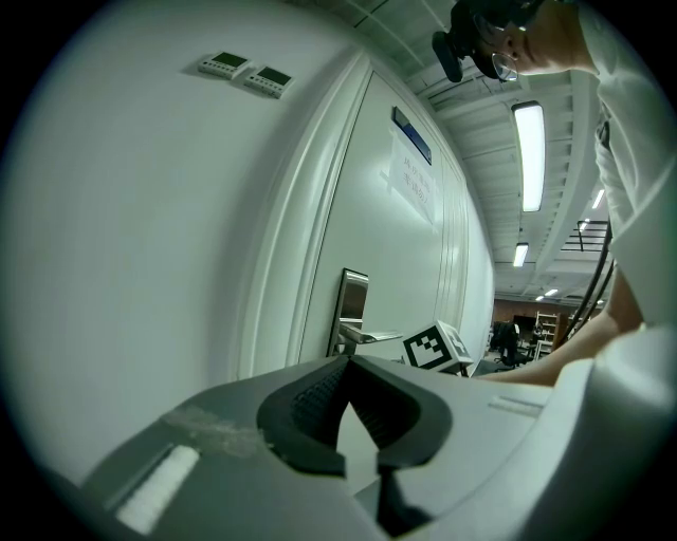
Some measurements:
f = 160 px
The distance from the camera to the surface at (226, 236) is 0.196 m.
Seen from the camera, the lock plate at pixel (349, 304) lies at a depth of 0.326 m.
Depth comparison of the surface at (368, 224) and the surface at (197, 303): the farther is the surface at (368, 224).
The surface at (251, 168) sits 0.206 m from the camera.
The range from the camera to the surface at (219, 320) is 0.192 m.
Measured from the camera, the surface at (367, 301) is 0.371 m away.
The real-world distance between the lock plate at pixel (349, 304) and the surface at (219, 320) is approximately 0.234 m.
